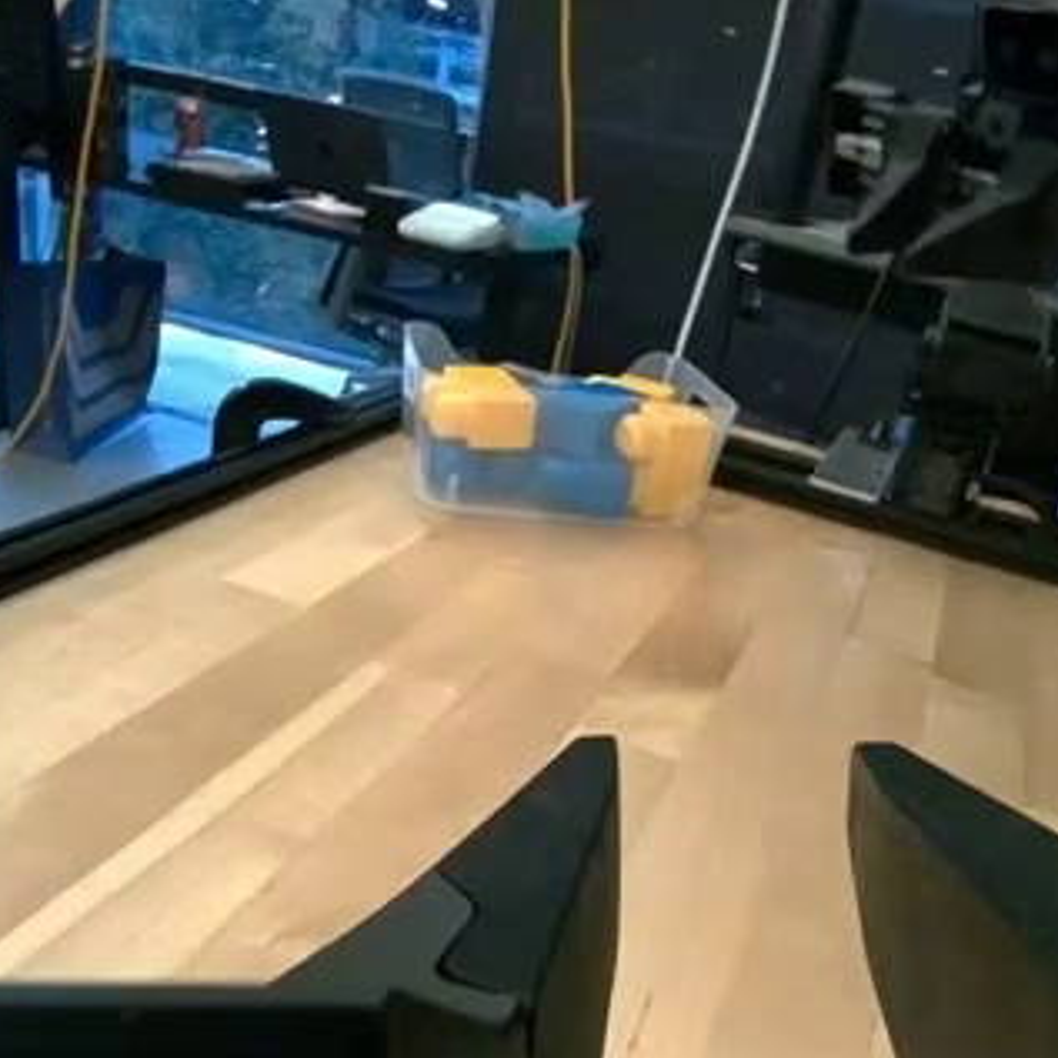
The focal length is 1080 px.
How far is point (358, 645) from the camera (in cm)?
48.2
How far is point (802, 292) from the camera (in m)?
1.156
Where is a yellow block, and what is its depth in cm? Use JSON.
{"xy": [478, 405], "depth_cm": 61.6}
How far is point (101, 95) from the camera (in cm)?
213.5
